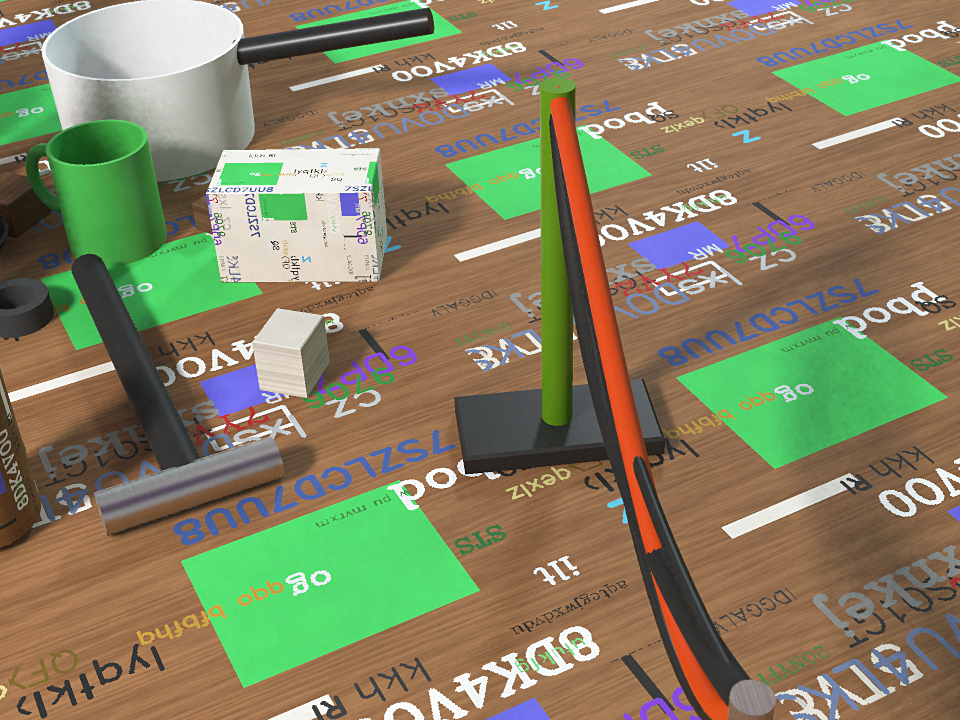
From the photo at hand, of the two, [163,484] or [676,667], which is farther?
[163,484]

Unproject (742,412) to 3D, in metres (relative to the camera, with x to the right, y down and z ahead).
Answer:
(0.170, 0.034, 0.881)

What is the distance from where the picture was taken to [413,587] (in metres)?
0.767

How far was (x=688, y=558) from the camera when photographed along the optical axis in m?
0.778

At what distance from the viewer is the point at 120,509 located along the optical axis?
0.795 m

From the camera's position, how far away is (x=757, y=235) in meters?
1.053

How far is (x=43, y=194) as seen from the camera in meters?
1.076

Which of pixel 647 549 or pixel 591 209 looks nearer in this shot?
pixel 647 549

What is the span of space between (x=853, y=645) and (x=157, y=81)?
2.310 feet

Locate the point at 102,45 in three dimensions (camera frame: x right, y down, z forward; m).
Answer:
(-0.342, -0.285, 1.229)

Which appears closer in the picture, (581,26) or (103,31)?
(103,31)

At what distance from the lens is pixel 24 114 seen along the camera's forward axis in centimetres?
126.5

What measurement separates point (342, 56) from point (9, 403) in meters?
0.671

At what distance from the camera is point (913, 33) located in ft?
4.411

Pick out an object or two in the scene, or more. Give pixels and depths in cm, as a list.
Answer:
- hammer [161,425]: 85.0 cm
- box [298,215]: 98.6 cm

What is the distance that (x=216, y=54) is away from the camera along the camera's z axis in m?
1.242

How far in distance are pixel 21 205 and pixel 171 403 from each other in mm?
305

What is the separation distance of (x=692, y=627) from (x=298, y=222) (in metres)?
0.569
